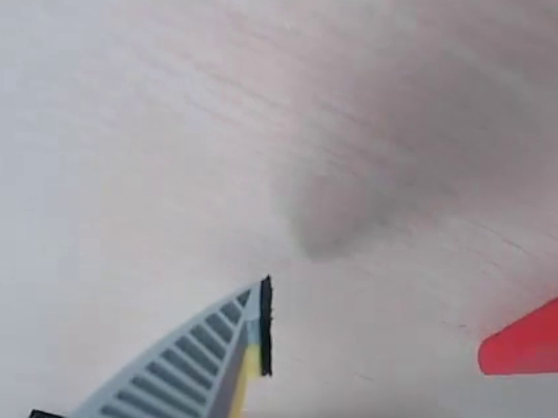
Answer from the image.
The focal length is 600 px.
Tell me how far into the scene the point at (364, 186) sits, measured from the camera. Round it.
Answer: 11 centimeters
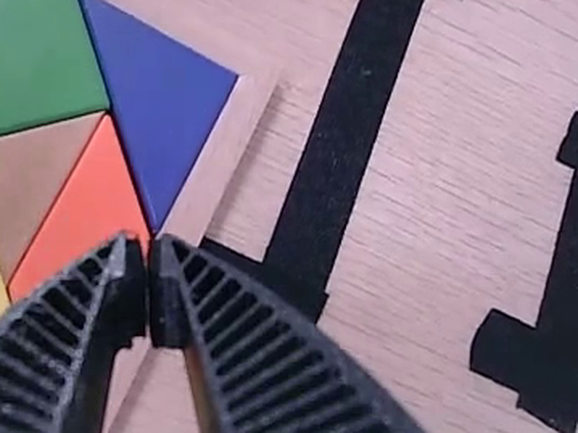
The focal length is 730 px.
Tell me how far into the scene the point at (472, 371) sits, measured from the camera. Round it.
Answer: 21 centimeters
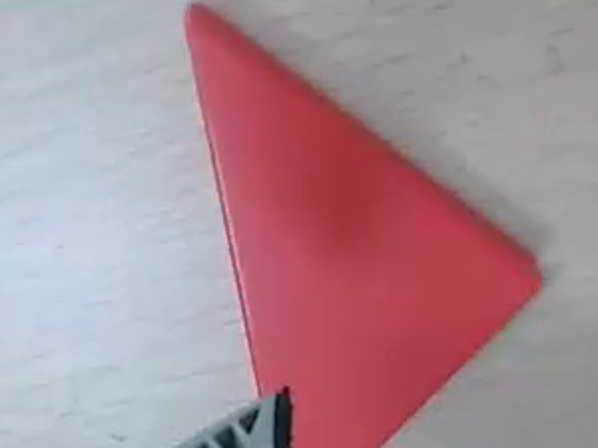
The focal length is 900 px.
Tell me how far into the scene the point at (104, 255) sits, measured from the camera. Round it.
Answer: 15 centimeters
